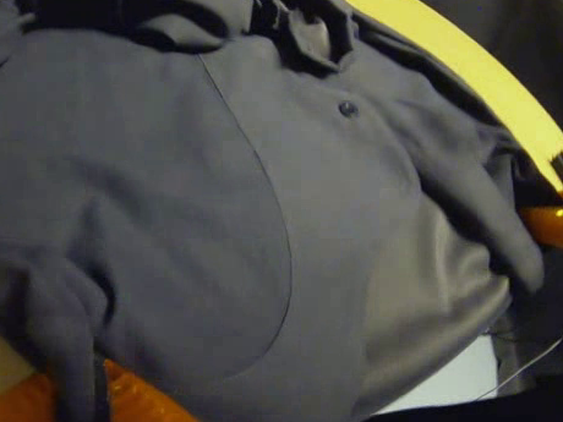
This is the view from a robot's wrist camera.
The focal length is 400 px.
Depth to the surface at column 414, row 224, please. It's about 24.3cm away.
Is it the case that the surface at column 119, row 135 lies farther from the camera than the surface at column 176, row 250? Reply YES or NO. YES
Looking at this photo, what's the depth of the dark grey garment near column 159, row 166? That's 19.3cm.
Estimate the camera's range to the surface at column 369, row 289. It's about 20.1cm away.
is the surface at column 245, row 113 behind the surface at column 145, row 122 depth-wise
Reply YES or NO. YES
